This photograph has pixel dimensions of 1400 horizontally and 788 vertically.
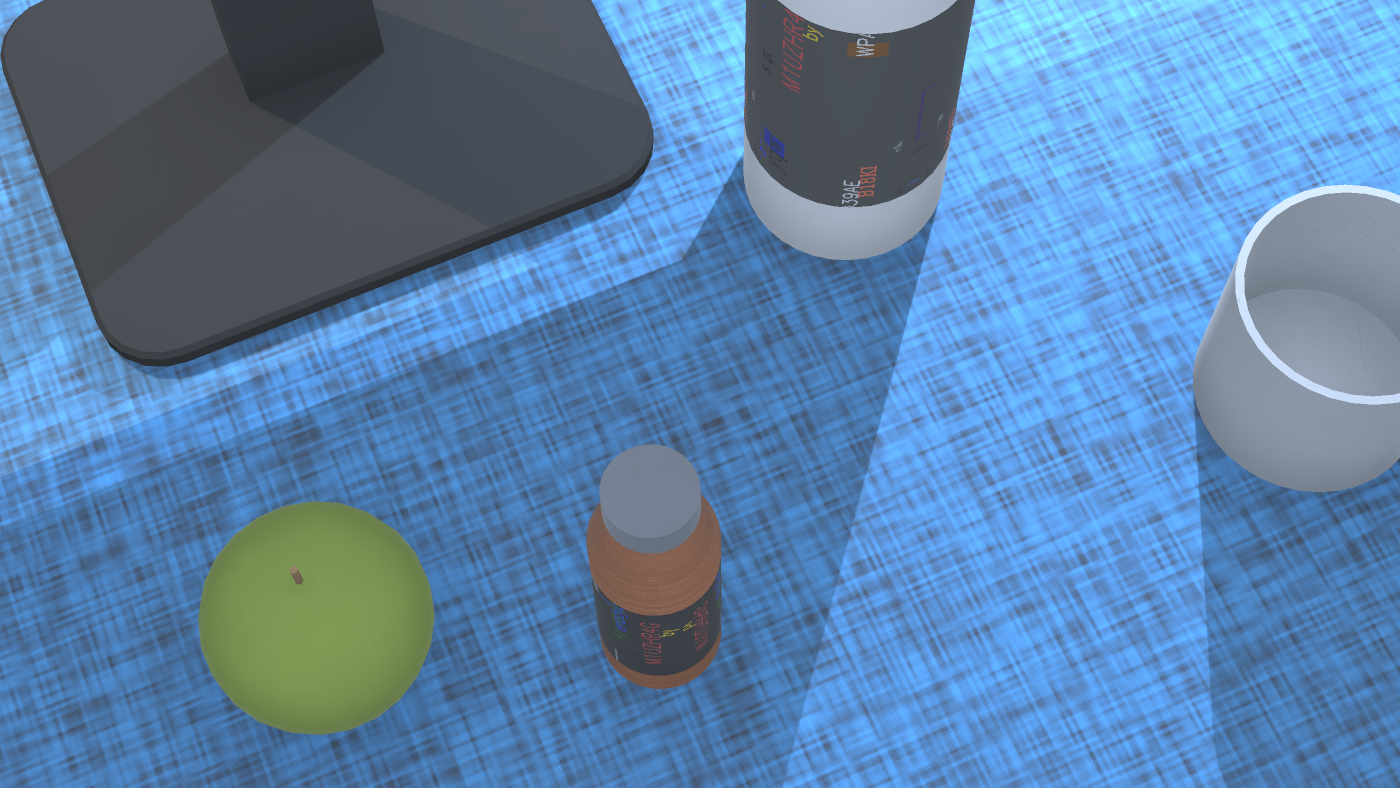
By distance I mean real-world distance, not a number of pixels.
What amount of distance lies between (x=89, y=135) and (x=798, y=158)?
0.276 metres

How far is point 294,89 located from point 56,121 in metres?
0.091

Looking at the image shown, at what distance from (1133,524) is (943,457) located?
71mm

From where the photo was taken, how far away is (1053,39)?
0.889m

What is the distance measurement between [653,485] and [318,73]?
0.281 metres

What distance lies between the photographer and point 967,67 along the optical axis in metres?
0.884

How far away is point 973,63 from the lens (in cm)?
88.5

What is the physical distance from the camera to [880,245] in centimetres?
84.3

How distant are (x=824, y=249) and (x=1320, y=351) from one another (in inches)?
7.25

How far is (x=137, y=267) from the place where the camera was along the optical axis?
33.05 inches

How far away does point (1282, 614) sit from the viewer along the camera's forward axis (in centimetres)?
78.9

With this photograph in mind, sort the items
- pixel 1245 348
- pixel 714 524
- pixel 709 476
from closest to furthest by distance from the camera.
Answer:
pixel 714 524
pixel 1245 348
pixel 709 476

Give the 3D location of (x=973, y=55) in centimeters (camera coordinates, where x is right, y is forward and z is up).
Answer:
(10.7, 88.7, 13.2)

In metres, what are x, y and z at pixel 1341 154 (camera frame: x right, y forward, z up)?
(0.244, 0.866, 0.091)

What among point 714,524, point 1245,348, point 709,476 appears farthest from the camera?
point 709,476

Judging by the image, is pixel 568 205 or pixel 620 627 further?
pixel 568 205

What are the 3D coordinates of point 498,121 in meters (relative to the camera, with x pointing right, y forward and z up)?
(-0.077, 0.864, 0.104)

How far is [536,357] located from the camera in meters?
0.834

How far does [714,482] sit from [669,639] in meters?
0.093

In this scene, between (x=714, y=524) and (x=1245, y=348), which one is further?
(x=1245, y=348)

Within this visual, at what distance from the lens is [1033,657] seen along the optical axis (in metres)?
0.784

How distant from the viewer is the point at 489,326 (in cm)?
83.9
